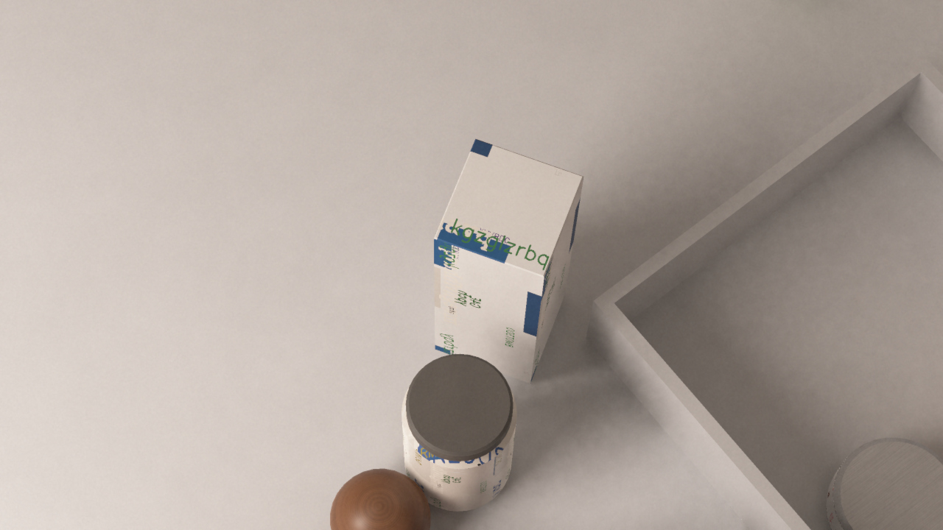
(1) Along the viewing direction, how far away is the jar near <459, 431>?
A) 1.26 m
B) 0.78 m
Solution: A) 1.26 m
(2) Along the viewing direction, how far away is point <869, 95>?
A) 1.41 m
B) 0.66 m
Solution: A) 1.41 m
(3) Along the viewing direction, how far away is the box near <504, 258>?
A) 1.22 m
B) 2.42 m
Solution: A) 1.22 m
